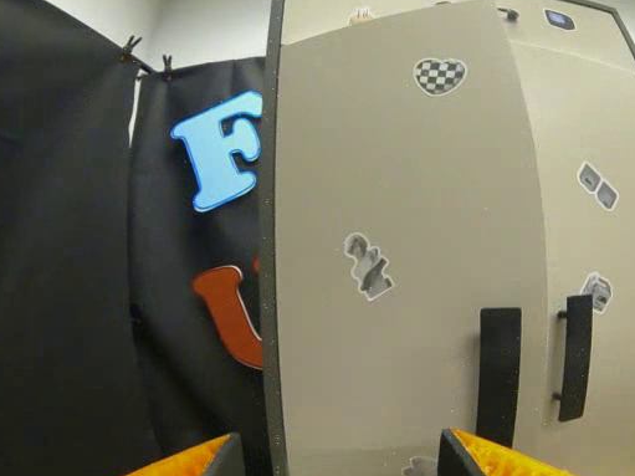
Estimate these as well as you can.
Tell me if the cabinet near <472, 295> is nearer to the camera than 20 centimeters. No
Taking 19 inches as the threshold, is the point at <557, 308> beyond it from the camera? No
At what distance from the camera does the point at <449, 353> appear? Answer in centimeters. Roughly 33.8 centimeters
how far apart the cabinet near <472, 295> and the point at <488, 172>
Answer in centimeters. Roughly 13.0 centimeters
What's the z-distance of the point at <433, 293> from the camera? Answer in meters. Roughly 0.349 meters
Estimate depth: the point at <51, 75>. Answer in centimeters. Roughly 68.8 centimeters
